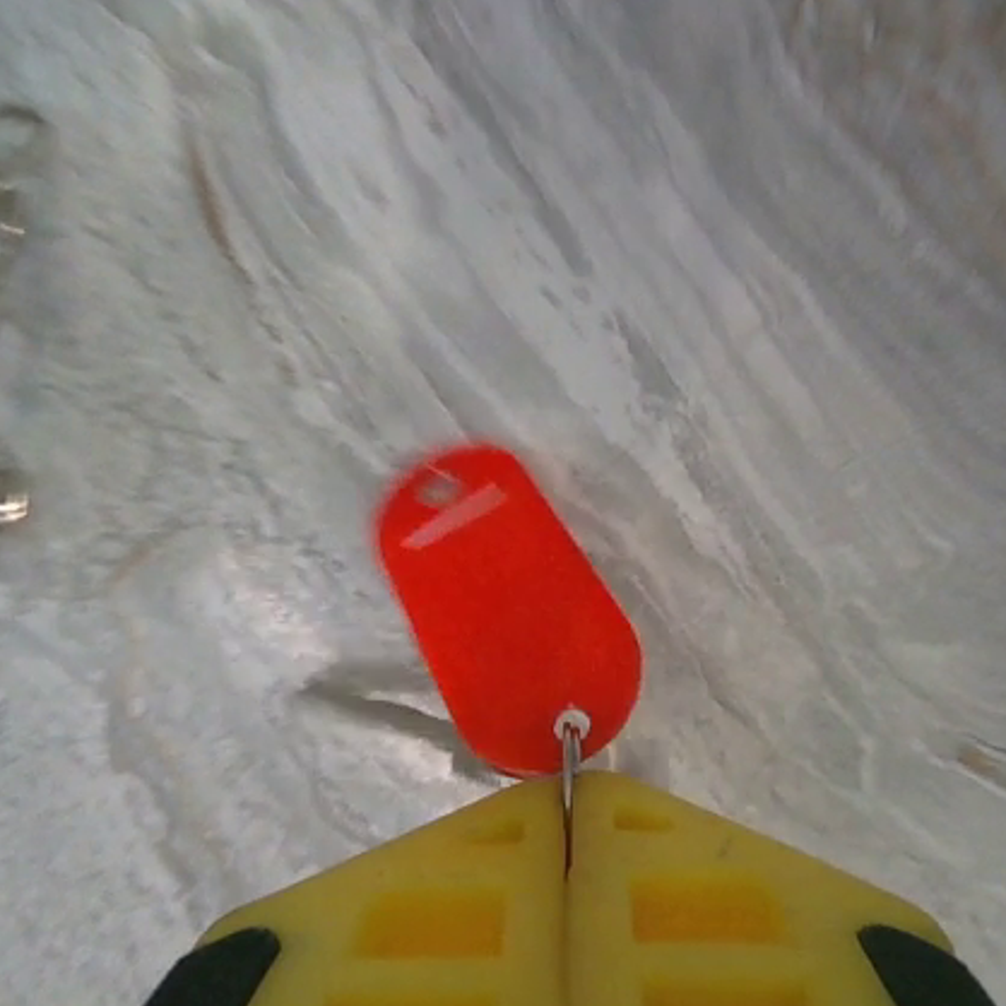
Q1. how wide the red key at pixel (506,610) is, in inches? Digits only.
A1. 1.0

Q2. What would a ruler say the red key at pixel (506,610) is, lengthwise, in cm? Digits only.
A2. 4.5

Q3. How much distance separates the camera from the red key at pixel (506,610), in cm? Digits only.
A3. 12.0

